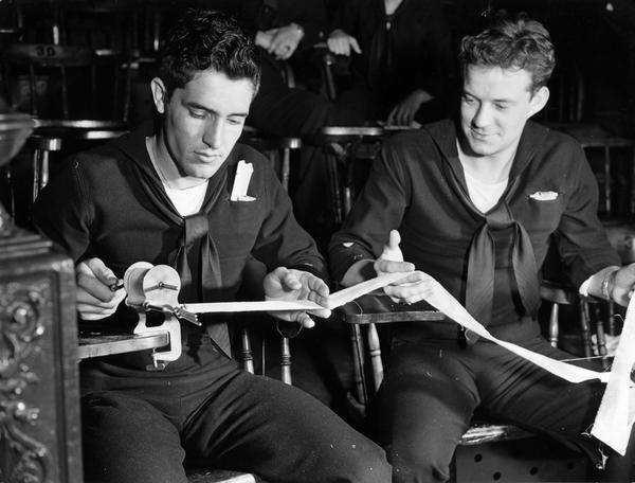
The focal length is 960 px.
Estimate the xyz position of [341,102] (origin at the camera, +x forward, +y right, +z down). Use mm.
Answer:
(4953, 122, -716)

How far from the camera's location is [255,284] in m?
2.71

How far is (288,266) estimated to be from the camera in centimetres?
271

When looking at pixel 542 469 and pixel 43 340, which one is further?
pixel 542 469

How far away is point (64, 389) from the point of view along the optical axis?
158 centimetres

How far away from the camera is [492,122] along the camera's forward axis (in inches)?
113

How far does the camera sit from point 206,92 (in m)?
2.48

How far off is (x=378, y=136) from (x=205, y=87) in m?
1.77

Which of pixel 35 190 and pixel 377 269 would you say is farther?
pixel 35 190

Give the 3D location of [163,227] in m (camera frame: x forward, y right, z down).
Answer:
(2.52, -0.40, -0.04)

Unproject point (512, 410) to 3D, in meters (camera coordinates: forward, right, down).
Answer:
(2.78, 0.56, 0.49)

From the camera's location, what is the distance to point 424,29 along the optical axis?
16.4ft

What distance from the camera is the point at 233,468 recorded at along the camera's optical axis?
7.80 ft

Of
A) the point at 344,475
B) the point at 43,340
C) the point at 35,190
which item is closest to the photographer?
the point at 43,340

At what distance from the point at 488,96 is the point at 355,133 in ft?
4.15

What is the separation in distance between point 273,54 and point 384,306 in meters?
2.51

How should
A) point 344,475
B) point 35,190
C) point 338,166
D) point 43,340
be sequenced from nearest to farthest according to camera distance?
1. point 43,340
2. point 344,475
3. point 35,190
4. point 338,166

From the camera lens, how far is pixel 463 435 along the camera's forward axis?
108 inches

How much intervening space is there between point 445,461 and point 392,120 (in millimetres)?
2447

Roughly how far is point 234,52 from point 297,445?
1008 mm

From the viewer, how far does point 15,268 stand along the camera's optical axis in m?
1.52

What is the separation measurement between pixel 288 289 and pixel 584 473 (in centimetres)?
119

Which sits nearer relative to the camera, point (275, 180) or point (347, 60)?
point (275, 180)
